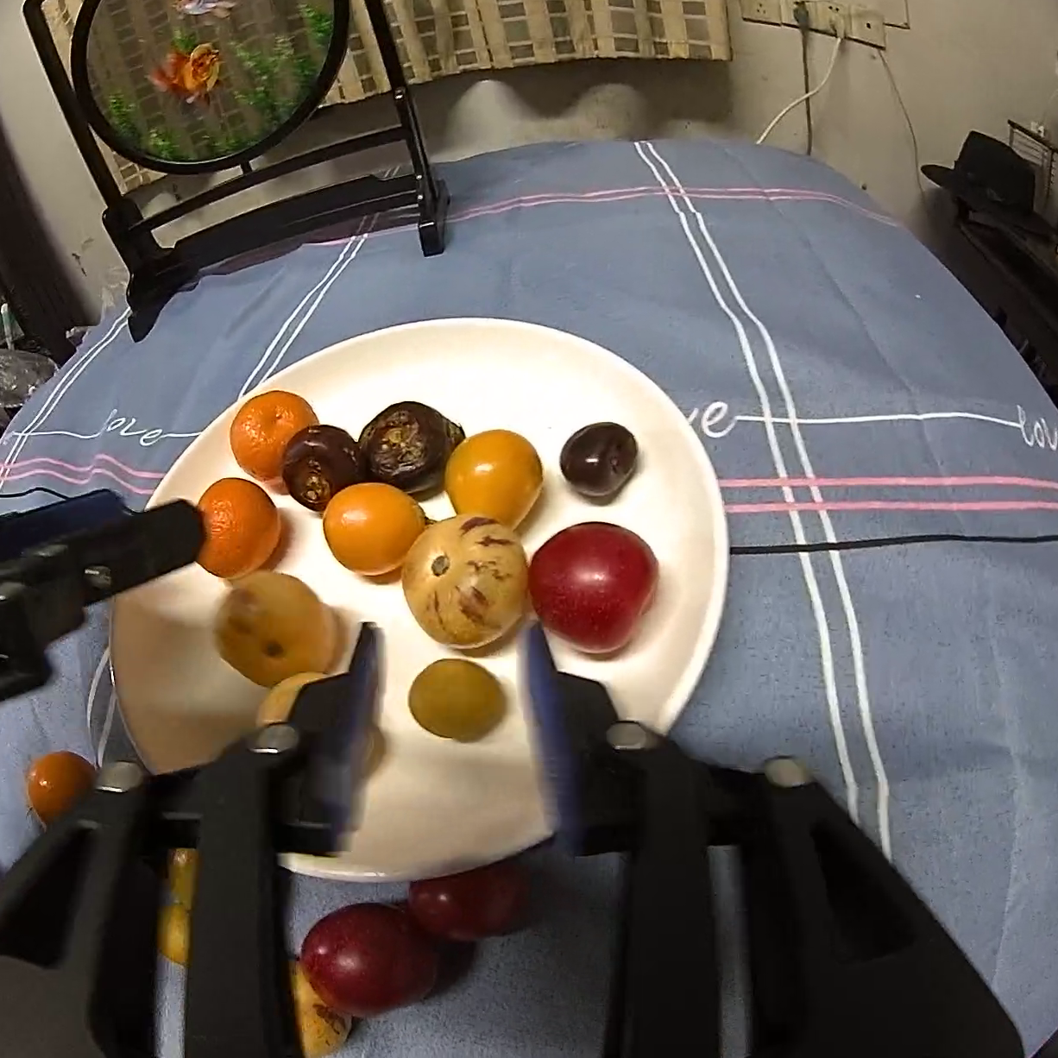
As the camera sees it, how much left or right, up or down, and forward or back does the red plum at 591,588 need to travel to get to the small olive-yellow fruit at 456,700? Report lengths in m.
left by 0.040m; down by 0.035m; forward by 0.004m

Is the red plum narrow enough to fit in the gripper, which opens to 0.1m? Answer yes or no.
yes

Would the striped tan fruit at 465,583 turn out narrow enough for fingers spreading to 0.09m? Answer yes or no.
yes

